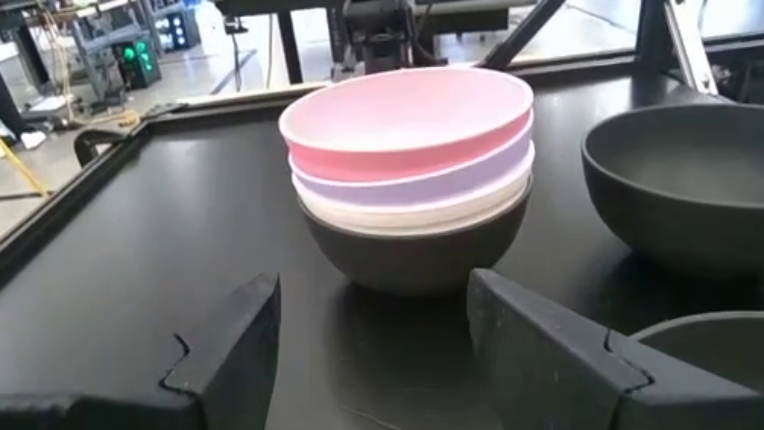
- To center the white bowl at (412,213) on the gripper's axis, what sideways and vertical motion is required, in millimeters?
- Right: 29 mm, down: 30 mm.
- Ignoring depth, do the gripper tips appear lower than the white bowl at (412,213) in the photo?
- Yes.
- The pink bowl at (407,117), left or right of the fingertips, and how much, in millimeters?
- Right: 43 mm.
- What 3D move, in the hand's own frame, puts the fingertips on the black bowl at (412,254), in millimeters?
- Right: 31 mm, down: 53 mm, forward: 135 mm.
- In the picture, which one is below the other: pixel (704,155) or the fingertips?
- The fingertips.
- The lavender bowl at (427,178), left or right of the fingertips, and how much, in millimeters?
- Right: 35 mm.
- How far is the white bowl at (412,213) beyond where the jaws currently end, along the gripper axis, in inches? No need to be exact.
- 5 in.
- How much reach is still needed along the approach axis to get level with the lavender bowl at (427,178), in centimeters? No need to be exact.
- 13 cm.
